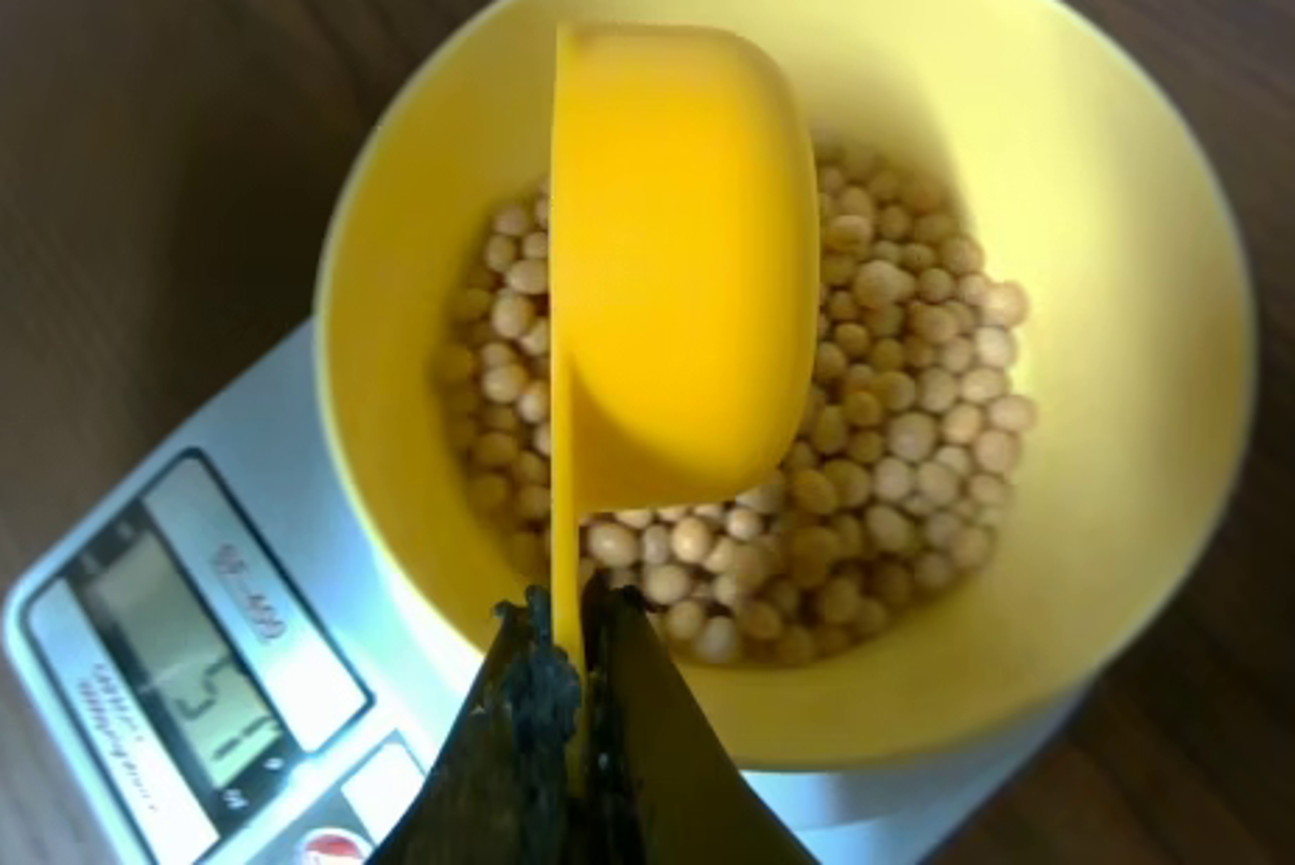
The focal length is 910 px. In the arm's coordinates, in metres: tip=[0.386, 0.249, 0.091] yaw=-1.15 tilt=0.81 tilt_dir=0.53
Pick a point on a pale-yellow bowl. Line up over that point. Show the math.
Pale-yellow bowl: pixel (1117, 222)
Spot straight below the gripper: (605, 704)
Error right in the image ≈ 0.077 m
Error up in the image ≈ 0.061 m
Image right, in the arm's axes = (cos(yaw), sin(yaw)) = (cos(-1.15), sin(-1.15)) = (0.408, -0.913)
Image up, in the arm's axes = (-sin(yaw), cos(yaw)) = (0.913, 0.408)
Move = error right × image right + error up × image up = 0.077 × (0.408, -0.913) + 0.061 × (0.913, 0.408) = (0.087, -0.045) m
New position = tip + move = (0.386, 0.249) + (0.087, -0.045) = (0.473, 0.204) m
Distance to move = √(0.087² + (-0.045)²) = 0.098 m
Lined up before moving (within 0.02 m)? 0.098 ≥ 0.02, so no
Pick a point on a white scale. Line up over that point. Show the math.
White scale: pixel (180, 628)
Spot straight below the gripper: (605, 704)
Error right in the image ≈ -0.086 m
Error up in the image ≈ 0.013 m
Image right, in the arm's axes = (cos(yaw), sin(yaw)) = (cos(-1.15), sin(-1.15)) = (0.408, -0.913)
Image up, in the arm's axes = (-sin(yaw), cos(yaw)) = (0.913, 0.408)
Move = error right × image right + error up × image up = -0.086 × (0.408, -0.913) + 0.013 × (0.913, 0.408) = (-0.023, 0.084) m
New position = tip + move = (0.386, 0.249) + (-0.023, 0.084) = (0.363, 0.333) m
Distance to move = √((-0.023)² + 0.084²) = 0.087 m
Lined up before moving (within 0.02 m)? 0.087 ≥ 0.02, so no
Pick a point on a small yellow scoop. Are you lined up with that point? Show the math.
Small yellow scoop: pixel (683, 250)
Spot straight below the gripper: (605, 704)
Error right in the image ≈ 0.016 m
Error up in the image ≈ 0.041 m
Image right, in the arm's axes = (cos(yaw), sin(yaw)) = (cos(-1.15), sin(-1.15)) = (0.408, -0.913)
Image up, in the arm's axes = (-sin(yaw), cos(yaw)) = (0.913, 0.408)
Move = error right × image right + error up × image up = 0.016 × (0.408, -0.913) + 0.041 × (0.913, 0.408) = (0.044, 0.002) m
New position = tip + move = (0.386, 0.249) + (0.044, 0.002) = (0.430, 0.251) m
Distance to move = √(0.044² + 0.002²) = 0.044 m
Lined up (within 0.02 m)? 0.044 ≥ 0.02, so no
